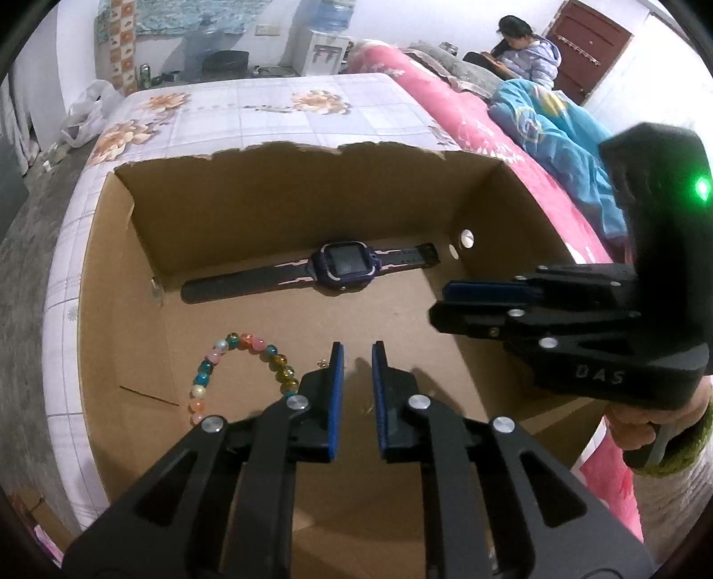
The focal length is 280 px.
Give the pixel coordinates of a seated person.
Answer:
(526, 47)

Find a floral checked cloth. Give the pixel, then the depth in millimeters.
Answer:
(276, 109), 333 millimeters

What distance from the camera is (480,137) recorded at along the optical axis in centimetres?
40.8

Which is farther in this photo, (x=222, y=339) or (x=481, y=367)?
(x=481, y=367)

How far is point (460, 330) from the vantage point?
129mm

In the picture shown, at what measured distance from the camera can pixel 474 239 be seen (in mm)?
259

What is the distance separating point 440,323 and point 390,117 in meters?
0.396

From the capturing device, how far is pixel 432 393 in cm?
20.5

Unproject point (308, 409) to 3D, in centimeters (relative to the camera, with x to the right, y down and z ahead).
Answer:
(-1.4, 3.6, 7.6)

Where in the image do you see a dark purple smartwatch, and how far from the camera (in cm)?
(345,265), 21.9 cm

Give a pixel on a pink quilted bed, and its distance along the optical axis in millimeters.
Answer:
(468, 119), 433 millimeters

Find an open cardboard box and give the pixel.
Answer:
(105, 284)

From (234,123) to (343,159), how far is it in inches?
10.04

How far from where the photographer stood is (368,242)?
0.814 feet

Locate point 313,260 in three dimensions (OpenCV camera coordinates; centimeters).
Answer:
(-3.4, -2.3, 21.8)

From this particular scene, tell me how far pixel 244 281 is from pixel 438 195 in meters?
0.177

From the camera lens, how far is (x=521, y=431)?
6.1 centimetres

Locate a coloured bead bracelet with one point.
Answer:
(242, 365)

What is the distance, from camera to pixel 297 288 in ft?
0.696

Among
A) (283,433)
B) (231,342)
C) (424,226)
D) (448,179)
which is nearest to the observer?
(283,433)

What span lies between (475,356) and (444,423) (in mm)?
186

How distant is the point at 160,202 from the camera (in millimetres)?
120

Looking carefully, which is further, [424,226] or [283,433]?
[424,226]
